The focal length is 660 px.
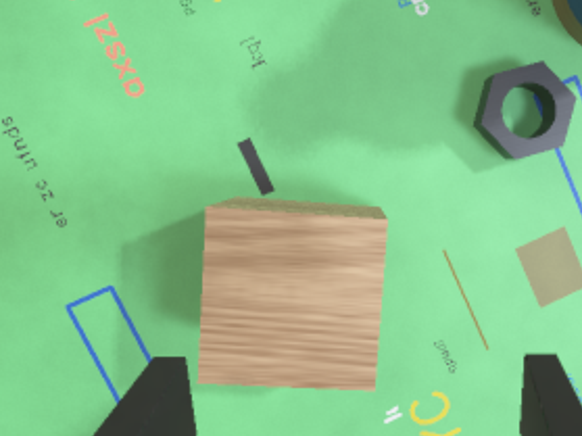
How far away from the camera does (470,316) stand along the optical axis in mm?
254

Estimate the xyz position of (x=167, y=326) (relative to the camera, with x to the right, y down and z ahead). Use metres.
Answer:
(-0.046, 0.042, 0.265)

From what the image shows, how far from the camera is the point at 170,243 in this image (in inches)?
10.32

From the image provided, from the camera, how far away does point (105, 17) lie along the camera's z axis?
257 mm

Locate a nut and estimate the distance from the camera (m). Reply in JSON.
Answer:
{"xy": [549, 101], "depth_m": 0.233}

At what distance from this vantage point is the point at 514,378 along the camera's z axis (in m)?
0.255

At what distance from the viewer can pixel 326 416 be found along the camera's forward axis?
0.263 metres

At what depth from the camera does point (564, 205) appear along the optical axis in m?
0.247

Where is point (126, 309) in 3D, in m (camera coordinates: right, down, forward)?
(-0.061, 0.035, 0.266)

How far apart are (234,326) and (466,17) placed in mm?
143

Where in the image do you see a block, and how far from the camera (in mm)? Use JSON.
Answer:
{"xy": [291, 295], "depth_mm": 204}

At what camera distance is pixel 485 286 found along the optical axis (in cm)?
25.3

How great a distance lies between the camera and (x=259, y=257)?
20.4 cm
